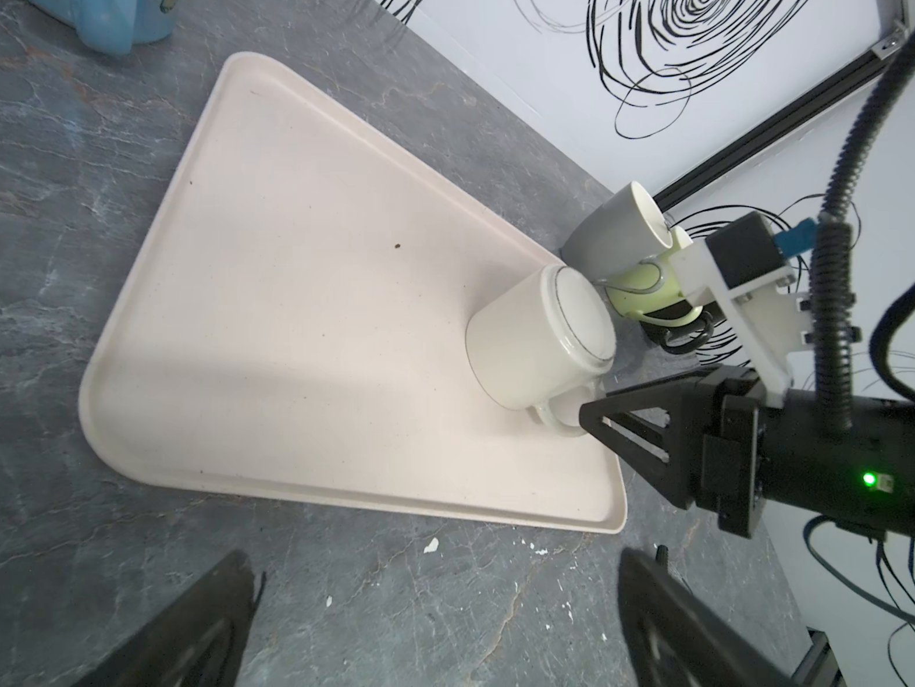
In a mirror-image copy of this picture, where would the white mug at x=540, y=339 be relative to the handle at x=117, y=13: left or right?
left

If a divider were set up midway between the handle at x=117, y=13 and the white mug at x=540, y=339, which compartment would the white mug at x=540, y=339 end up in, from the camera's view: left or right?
right

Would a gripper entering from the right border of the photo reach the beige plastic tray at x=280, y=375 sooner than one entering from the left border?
no

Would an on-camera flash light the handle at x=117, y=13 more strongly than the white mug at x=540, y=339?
yes

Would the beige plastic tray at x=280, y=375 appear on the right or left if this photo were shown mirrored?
right

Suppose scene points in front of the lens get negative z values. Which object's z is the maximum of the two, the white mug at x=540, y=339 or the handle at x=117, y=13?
the handle

